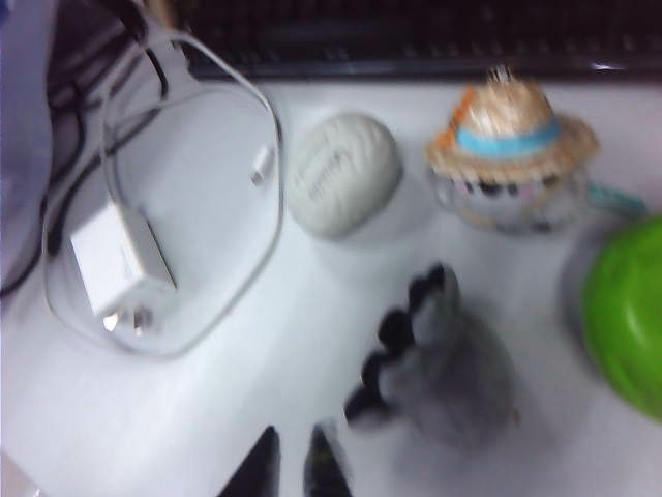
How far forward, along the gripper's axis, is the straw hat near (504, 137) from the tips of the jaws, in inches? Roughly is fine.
5in
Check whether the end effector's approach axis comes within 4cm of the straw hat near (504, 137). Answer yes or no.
No
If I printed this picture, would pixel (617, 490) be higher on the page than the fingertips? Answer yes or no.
No
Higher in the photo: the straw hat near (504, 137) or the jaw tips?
The straw hat near (504, 137)
